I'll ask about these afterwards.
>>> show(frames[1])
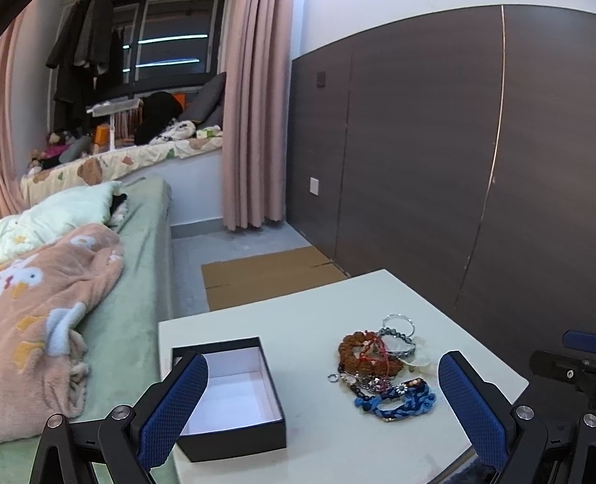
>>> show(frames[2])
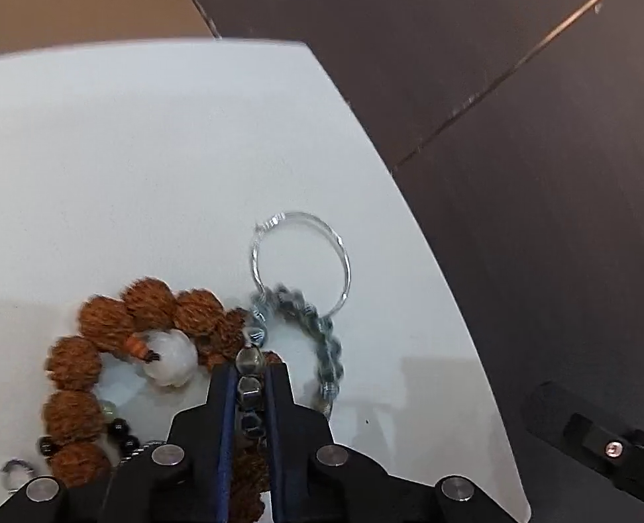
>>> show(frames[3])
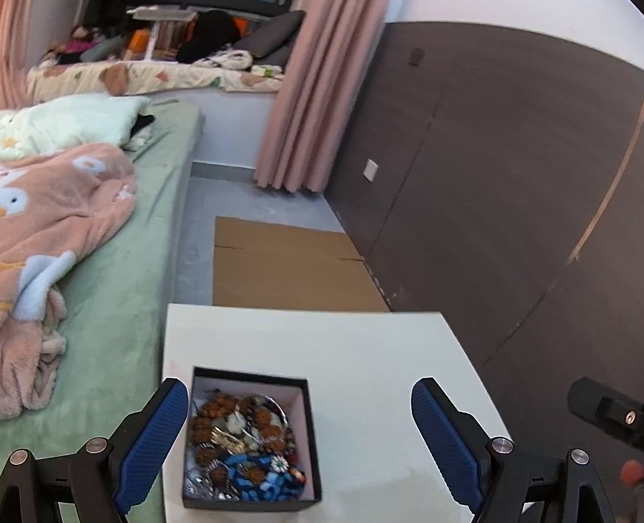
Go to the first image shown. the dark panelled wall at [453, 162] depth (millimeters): 702
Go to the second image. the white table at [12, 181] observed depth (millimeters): 122
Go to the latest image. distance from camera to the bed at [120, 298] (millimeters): 327
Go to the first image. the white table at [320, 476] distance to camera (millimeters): 189
